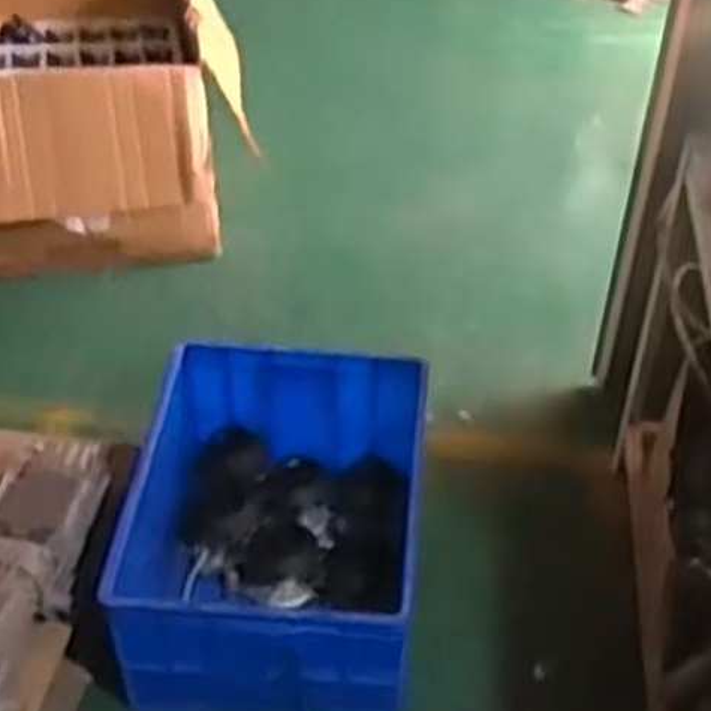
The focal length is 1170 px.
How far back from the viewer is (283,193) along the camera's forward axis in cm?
261.6

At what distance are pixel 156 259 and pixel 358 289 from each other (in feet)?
1.40

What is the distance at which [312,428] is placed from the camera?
6.469 ft

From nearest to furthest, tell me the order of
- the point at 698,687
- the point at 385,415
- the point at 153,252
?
the point at 698,687 < the point at 385,415 < the point at 153,252

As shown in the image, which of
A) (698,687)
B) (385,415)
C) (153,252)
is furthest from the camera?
(153,252)

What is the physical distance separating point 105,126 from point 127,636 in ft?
3.40

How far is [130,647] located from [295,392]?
0.52 metres

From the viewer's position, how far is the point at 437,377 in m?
2.49

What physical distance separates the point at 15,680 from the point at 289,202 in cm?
131.5

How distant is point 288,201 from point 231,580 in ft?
3.25

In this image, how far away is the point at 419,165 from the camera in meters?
2.66

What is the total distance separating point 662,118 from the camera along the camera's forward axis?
6.151 ft

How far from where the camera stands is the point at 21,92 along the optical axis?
221.8cm

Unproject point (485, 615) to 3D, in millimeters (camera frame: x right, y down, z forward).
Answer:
(218, 436, 1929)

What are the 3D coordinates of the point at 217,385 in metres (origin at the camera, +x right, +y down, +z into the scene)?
(-0.230, 0.053, 2.039)

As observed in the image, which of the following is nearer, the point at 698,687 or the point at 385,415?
the point at 698,687

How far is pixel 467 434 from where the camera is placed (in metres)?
2.28

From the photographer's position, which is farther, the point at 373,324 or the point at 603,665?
the point at 373,324

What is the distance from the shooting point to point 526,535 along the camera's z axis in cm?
203.6

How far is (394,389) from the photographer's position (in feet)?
6.48

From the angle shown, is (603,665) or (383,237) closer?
(603,665)

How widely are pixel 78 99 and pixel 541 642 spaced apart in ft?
4.19

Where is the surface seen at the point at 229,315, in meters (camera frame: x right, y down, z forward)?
(-0.266, -0.084, 2.593)
